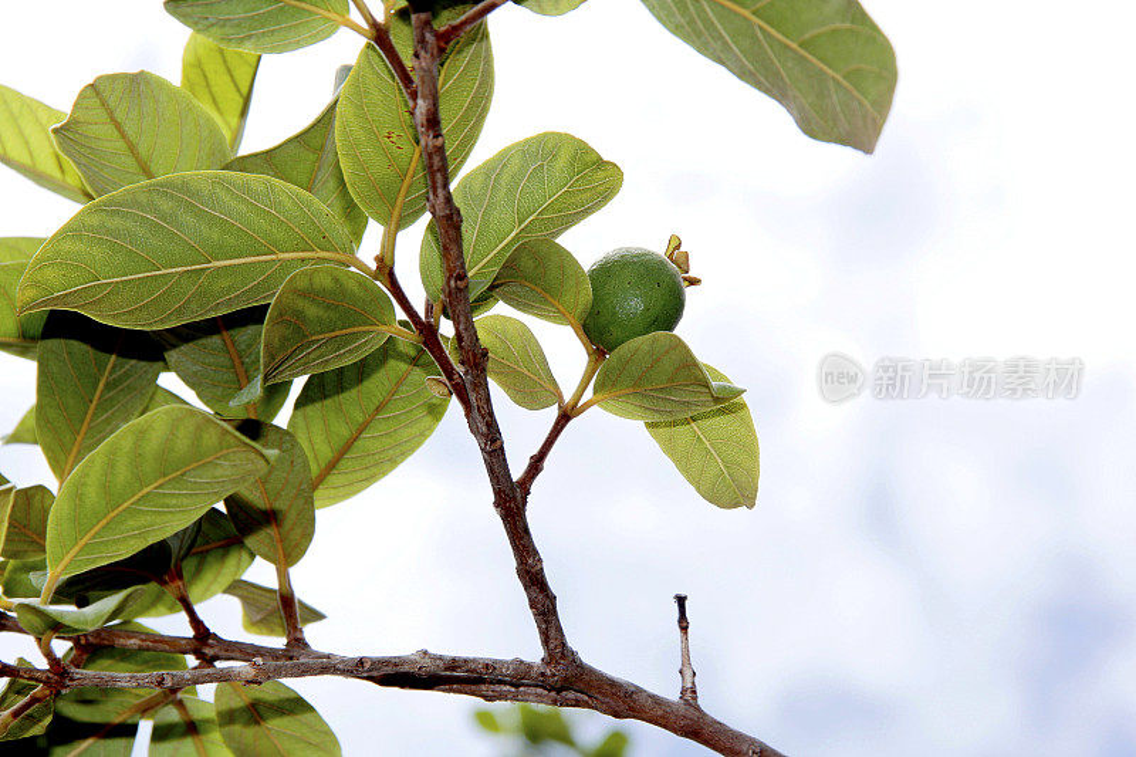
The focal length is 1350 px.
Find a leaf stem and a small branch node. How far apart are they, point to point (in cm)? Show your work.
Leaf stem: at (288, 607), depth ~ 40.9 cm
Small branch node: at (686, 665), depth ~ 40.5 cm
Gap in the image plane ~ 12.1 cm
Depth gap = 40.9 - 40.5 = 0.4 cm
Distance = sqrt(gap in the image plane**2 + depth gap**2) = sqrt(12.1**2 + 0.4**2) = 12.1 cm
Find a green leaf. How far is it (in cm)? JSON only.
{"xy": [183, 250], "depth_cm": 33.7}
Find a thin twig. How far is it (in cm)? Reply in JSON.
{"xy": [473, 347], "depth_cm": 32.3}
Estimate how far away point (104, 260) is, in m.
0.332
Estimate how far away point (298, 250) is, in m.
0.347
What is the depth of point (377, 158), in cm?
34.6
